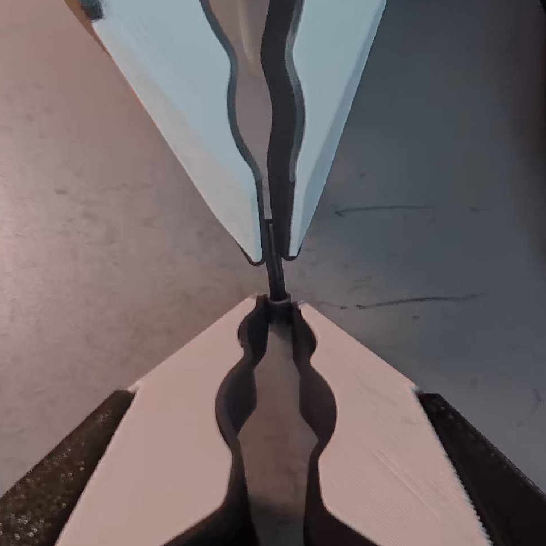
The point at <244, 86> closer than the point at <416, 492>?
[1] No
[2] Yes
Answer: [1] No
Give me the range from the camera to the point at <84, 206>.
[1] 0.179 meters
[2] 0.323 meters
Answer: [1] 0.179 meters
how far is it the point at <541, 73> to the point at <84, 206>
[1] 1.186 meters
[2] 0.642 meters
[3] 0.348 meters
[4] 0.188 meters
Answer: [4] 0.188 meters
